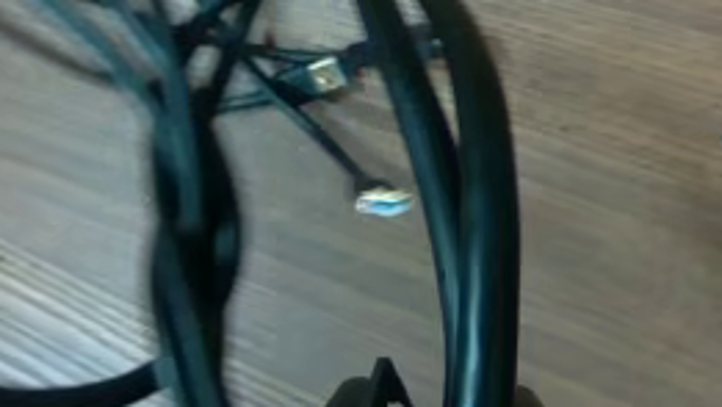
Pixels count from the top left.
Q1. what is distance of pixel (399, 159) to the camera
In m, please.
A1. Pixel (399, 159) lies at roughly 0.347 m from the camera.

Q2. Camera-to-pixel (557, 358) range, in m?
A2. From where the picture was taken, pixel (557, 358) is about 0.330 m away.

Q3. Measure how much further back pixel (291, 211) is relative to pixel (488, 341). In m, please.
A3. Behind pixel (488, 341), at a greater camera distance, sits pixel (291, 211), by 0.286 m.

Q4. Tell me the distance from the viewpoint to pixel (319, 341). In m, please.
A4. Pixel (319, 341) has a depth from the camera of 0.372 m.

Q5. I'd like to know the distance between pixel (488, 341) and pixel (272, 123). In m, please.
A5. The 3D distance between pixel (488, 341) and pixel (272, 123) comes to 0.293 m.

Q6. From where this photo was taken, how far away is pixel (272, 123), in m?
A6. Pixel (272, 123) sits 0.371 m from the camera.

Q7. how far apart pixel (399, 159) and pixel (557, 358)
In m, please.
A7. distance from pixel (399, 159) to pixel (557, 358) is roughly 0.094 m

